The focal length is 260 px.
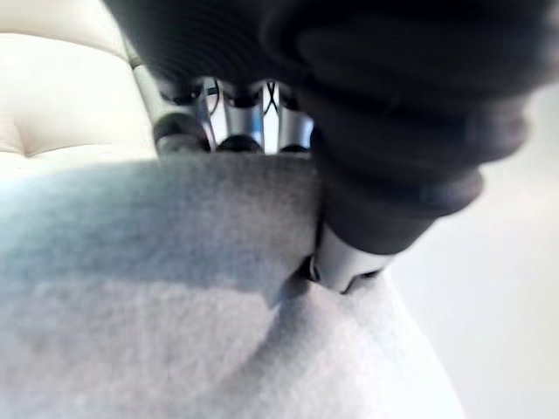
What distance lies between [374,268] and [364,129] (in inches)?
1.94

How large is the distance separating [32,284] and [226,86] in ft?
0.280

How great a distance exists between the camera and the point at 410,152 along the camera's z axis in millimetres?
50

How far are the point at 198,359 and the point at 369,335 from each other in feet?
0.195

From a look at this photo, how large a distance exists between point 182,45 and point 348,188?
0.050 meters

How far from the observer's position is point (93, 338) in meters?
0.065

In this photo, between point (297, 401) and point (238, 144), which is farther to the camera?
point (238, 144)

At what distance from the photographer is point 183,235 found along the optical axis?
0.249ft

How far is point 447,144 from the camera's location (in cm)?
4.8

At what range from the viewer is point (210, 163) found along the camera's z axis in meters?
0.078

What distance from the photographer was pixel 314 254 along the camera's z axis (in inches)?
3.64

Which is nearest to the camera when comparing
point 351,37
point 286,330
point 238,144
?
point 351,37

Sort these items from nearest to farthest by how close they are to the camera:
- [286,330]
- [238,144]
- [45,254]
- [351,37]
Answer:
1. [351,37]
2. [45,254]
3. [286,330]
4. [238,144]

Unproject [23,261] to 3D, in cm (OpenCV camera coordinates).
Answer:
(-6.3, 1.0, 6.3)

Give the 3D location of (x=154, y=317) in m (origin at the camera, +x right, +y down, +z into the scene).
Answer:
(-0.036, 0.027, 0.072)

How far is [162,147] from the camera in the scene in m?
0.092

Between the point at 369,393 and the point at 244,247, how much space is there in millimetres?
63

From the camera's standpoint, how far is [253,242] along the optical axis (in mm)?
83

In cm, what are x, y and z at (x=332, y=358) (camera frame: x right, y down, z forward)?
(1.5, 4.6, 8.7)

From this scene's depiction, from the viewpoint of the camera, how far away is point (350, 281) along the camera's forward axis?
0.315 ft

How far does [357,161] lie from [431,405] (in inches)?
3.59

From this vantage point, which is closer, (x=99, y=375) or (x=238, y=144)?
(x=99, y=375)

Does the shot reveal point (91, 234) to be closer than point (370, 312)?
Yes
